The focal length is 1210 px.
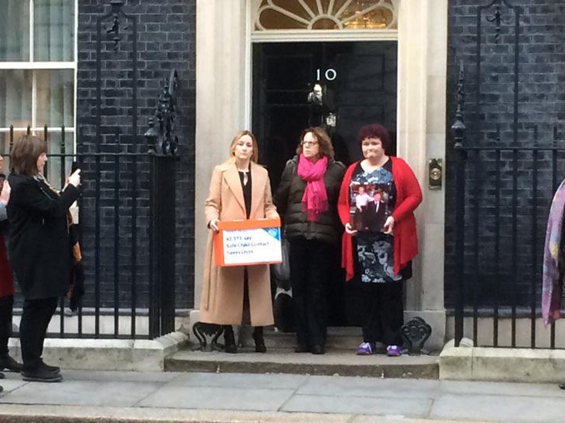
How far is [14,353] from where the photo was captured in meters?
9.24

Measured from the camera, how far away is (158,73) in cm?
1006

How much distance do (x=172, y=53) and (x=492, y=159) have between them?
2.77 meters

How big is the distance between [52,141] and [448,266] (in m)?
3.54

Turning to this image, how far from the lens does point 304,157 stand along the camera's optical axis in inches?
377

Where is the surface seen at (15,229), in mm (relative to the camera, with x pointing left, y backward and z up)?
(1838, -8331, -122)

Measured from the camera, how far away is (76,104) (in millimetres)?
10199

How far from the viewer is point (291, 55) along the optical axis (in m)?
10.3

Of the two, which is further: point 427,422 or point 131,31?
point 131,31

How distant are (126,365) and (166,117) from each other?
1.96 m

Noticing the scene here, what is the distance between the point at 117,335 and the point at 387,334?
2.08 m

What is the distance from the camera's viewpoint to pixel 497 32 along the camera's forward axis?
31.6 feet

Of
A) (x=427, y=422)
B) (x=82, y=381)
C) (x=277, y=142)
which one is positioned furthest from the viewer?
(x=277, y=142)

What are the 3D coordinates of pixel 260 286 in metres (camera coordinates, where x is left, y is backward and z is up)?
(0.17, -9.44, -0.58)

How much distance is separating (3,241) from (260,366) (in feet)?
6.95

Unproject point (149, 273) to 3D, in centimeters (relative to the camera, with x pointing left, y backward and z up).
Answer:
(104, -949, -48)

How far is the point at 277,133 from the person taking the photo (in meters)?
10.3

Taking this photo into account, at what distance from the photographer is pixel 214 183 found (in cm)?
947

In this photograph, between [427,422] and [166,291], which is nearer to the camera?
[427,422]

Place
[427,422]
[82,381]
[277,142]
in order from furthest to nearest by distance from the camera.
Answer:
[277,142]
[82,381]
[427,422]

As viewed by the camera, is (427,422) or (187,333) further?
(187,333)

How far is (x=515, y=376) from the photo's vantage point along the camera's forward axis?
28.5 ft

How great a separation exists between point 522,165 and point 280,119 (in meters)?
2.07
